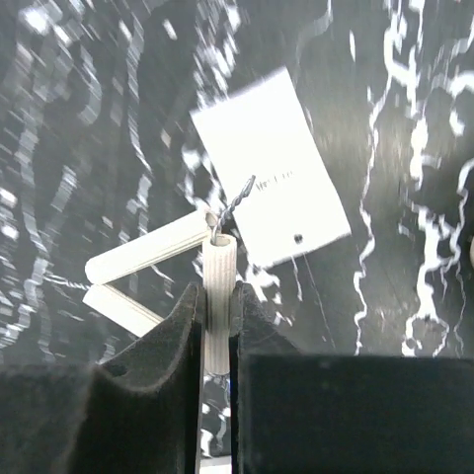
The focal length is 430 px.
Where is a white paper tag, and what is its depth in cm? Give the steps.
Pixel: (290, 219)
Edges: (239, 92), (304, 252)
Apparent size = sqrt((304 - 239)**2 + (252 - 92)**2) = 173 px
Actual size ~ 9.8 cm
Distance = focal length * actual size / apparent size = 430 * 9.8 / 173 = 24.4 cm
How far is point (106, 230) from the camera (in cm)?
26.7
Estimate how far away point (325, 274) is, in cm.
25.0
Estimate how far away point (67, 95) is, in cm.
25.7
